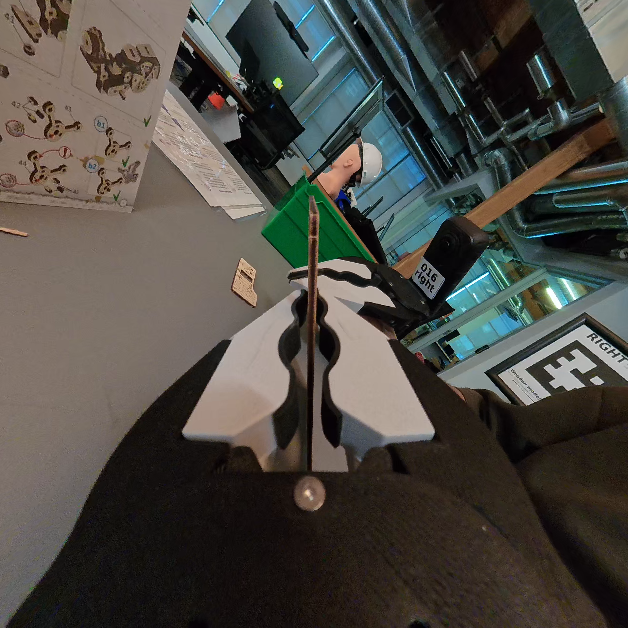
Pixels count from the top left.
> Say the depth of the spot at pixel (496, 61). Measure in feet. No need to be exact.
roughly 10 ft
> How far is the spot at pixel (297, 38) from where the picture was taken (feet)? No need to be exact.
roughly 15 ft
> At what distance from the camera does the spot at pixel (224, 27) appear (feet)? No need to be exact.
roughly 16 ft
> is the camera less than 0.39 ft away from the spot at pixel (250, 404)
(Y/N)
Y
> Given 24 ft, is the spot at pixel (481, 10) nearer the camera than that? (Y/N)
Y
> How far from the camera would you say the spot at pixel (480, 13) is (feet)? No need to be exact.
roughly 10 ft
